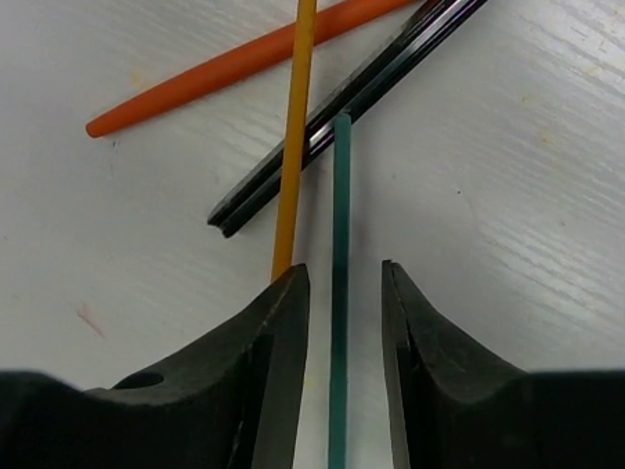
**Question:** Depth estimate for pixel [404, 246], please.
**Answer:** Roughly 164 millimetres

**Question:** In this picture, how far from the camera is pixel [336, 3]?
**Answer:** Roughly 141 millimetres

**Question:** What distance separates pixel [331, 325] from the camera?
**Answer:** Roughly 180 millimetres

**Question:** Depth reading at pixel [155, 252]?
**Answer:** Roughly 180 millimetres

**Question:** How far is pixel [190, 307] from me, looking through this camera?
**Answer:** Roughly 186 millimetres

